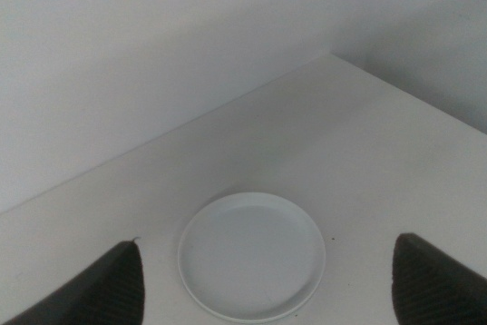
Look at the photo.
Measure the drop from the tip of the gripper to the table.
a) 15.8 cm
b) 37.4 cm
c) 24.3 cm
b

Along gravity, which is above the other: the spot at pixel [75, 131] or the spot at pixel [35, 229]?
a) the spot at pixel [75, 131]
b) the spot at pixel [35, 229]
a

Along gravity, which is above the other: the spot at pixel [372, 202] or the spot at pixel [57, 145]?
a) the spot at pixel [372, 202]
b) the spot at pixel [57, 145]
b

